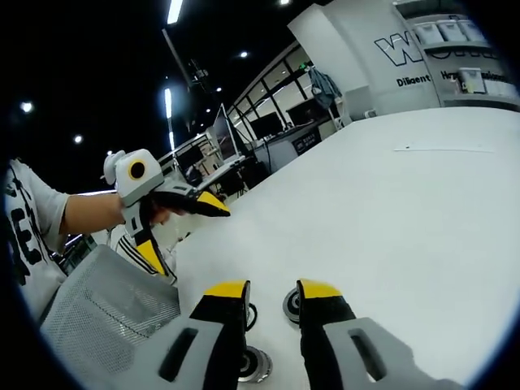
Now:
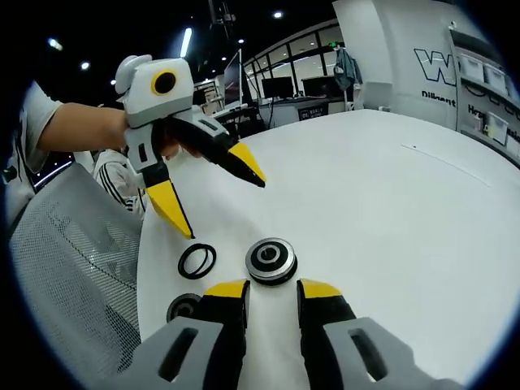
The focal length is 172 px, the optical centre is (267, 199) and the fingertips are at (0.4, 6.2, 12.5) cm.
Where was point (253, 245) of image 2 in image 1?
[287, 294]
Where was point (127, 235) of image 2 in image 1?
[162, 302]
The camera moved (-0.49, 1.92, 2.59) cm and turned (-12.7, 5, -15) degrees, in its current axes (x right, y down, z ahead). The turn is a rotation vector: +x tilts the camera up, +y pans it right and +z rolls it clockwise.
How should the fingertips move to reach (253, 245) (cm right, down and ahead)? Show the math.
In image 1: (287, 294)
Lens distortion: too large to triangulate
Depth ~ 14.9 cm
Right of the camera = (x - centre x) * depth / focal length = (253 - 267) * 14.9 / 172 = -1.2 cm
Down from the camera = (y - centre y) * depth / focal length = (245 - 199) * 14.9 / 172 = 4.0 cm
From the fingertips = (right, down, depth) - fingertips = (-1.2, 4.0, 14.9) - (0.4, 6.2, 12.5) = (-1.6, -2.2, 2.4) cm
Would the fingertips close on that exact spot? no
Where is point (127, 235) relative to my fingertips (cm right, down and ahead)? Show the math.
In image 1: (162, 302)
Lens distortion: too large to triangulate
Depth ~ 22.2 cm
Right of the camera ~ -24.7 cm
Down from the camera ~ 6.2 cm
From the fingertips = (right, down, depth) - fingertips = (-24.7, 6.2, 22.2) - (0.4, 6.2, 12.5) = (-25.1, 0.0, 9.7) cm
Would the fingertips close on that exact spot? no
